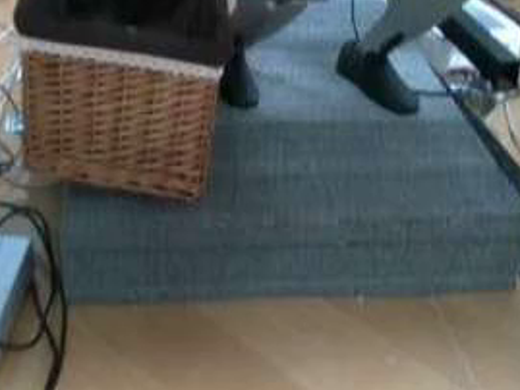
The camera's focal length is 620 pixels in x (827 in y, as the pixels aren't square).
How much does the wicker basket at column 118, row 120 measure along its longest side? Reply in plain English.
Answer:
It's about 28.4cm long.
